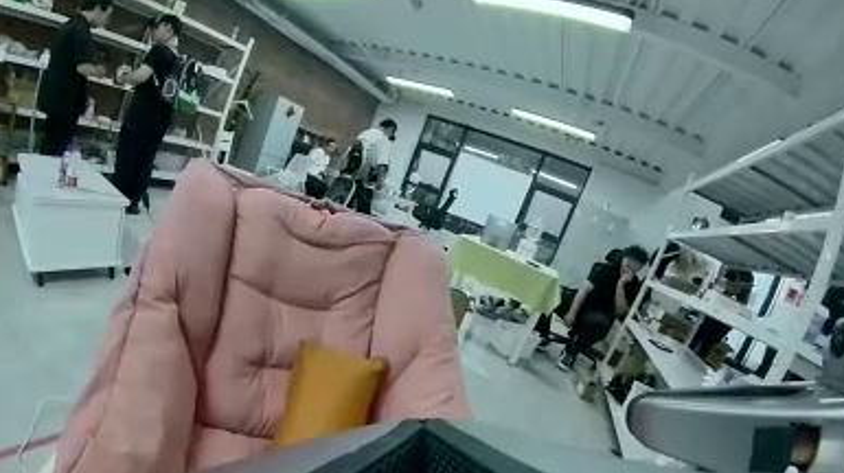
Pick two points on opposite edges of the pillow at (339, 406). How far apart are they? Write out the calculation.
True span ≈ 15.4 cm
Edges: (287, 392), (368, 415)
Apparent span = sqrt((368 - 287)^2 + (415 - 392)^2) = 84 px
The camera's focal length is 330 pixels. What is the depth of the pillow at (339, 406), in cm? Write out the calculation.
Distance from the camera = focal length * true span / apparent span = 330 * 15.4 / 84 = 60.5 cm
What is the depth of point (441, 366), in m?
0.653
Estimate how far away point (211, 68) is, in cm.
309.4
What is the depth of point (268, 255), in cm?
65.3
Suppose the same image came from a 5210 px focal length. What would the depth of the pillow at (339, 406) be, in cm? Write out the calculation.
Distance from the camera = focal length * true span / apparent span = 5210 * 15.4 / 84 = 955.2 cm
